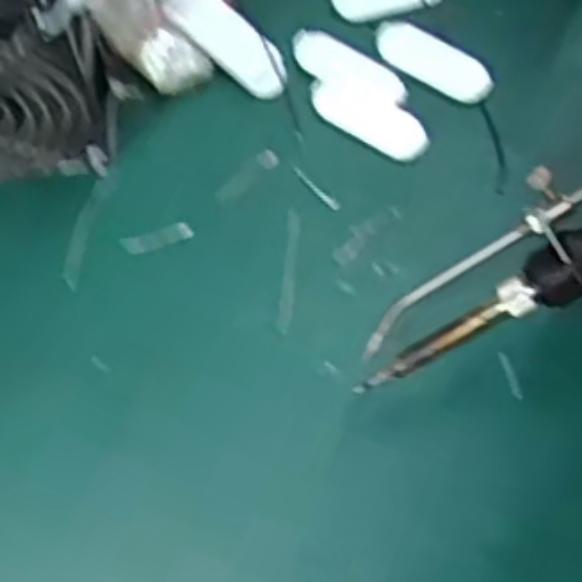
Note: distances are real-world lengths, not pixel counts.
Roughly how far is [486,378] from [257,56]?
16.2 cm

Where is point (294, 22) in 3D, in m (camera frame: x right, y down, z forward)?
(0.001, -0.115, 0.437)

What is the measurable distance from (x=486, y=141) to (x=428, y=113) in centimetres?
2.7

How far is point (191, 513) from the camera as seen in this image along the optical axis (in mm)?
383

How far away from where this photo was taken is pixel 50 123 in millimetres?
377

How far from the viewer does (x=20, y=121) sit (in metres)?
0.374

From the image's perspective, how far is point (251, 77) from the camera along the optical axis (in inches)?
16.98

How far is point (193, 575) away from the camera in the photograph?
37.6 cm

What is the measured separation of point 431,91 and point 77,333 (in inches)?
7.01

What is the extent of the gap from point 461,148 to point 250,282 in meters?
0.103

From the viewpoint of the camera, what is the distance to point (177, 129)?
0.430 m

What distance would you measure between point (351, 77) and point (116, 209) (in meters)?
0.114

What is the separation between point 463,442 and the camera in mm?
393

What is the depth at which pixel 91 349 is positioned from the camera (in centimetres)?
40.0

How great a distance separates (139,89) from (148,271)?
0.081 meters

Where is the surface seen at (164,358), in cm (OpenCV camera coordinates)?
(-5.0, 2.6, 40.0)

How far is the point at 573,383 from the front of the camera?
1.304ft

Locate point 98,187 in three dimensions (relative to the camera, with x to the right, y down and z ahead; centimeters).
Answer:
(-7.9, -4.2, 41.7)
